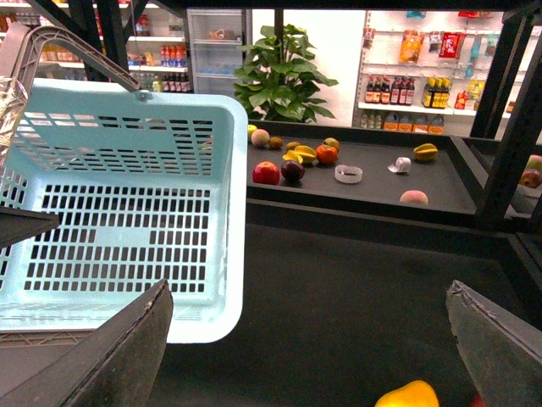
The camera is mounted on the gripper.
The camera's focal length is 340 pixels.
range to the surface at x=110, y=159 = 50.1cm
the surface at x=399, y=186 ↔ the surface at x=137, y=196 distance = 88.6cm
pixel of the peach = x=414, y=197
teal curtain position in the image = teal curtain not visible
